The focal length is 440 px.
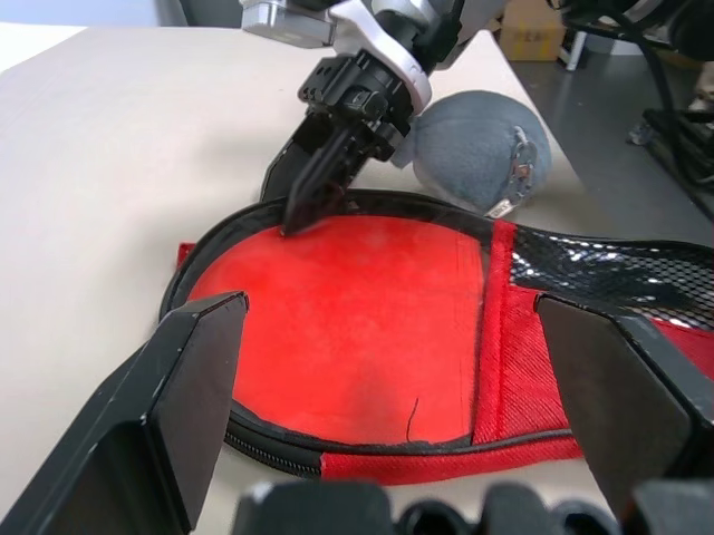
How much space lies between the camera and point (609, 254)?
0.728 ft

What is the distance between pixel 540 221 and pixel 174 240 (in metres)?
0.233

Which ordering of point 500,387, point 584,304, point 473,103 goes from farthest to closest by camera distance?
point 473,103
point 500,387
point 584,304

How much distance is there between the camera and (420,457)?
0.512 feet

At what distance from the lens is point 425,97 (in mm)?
244

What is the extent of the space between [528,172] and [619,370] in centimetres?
18.9

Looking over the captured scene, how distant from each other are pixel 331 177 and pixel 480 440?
0.501ft

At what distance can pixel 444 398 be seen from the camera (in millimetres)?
182

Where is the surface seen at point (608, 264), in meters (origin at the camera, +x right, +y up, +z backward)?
(0.127, 0.002, -0.221)

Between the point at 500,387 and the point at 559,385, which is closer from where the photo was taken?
the point at 559,385

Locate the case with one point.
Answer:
(357,302)

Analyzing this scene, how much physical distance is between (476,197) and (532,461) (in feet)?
0.471

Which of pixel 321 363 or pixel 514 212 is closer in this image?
pixel 321 363

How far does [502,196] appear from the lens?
0.248 metres

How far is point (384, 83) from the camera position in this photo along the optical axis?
0.232 metres

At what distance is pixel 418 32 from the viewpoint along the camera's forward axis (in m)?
0.241

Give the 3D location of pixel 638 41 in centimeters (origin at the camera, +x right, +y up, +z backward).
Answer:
(16.8, 13.5, -25.9)

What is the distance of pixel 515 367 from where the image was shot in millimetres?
190
